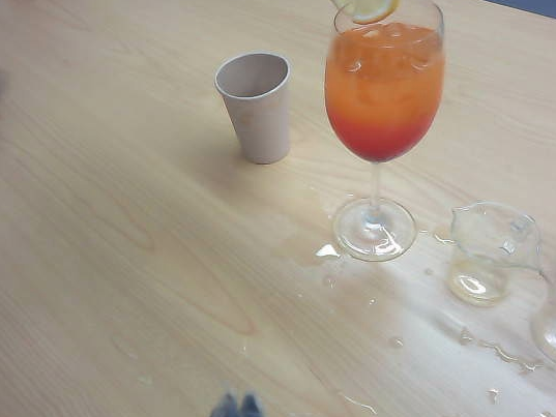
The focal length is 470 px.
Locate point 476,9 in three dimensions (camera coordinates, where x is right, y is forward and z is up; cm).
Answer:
(27.6, 66.2, 27.6)

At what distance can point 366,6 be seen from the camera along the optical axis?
302 millimetres

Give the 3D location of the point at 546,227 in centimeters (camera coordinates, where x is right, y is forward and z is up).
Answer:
(23.5, 41.1, -1.6)

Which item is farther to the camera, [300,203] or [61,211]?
[61,211]

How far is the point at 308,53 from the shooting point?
25.23 inches

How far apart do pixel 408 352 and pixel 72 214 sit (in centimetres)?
35.8

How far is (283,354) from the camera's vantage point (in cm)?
36.4

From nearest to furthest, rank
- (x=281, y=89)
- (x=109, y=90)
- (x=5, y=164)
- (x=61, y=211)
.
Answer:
(x=281, y=89) < (x=61, y=211) < (x=5, y=164) < (x=109, y=90)

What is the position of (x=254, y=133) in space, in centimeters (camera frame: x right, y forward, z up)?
(-2.4, 47.2, 7.4)

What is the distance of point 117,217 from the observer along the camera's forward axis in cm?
48.4

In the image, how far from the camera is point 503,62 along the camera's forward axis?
1.884 feet

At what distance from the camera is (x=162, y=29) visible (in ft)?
2.411

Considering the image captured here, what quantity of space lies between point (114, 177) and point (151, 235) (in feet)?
0.344

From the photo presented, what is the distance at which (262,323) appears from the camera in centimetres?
38.4

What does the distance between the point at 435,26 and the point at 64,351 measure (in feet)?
1.211

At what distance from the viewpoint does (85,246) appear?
1.521ft

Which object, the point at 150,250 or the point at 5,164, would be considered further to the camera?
the point at 5,164

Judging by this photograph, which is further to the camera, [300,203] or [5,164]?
[5,164]

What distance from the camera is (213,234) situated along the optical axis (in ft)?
1.486

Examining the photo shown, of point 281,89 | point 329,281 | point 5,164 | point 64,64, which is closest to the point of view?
point 329,281

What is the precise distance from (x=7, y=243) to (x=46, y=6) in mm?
549

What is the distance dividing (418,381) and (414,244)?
0.123 metres

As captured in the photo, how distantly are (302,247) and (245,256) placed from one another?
0.053 meters
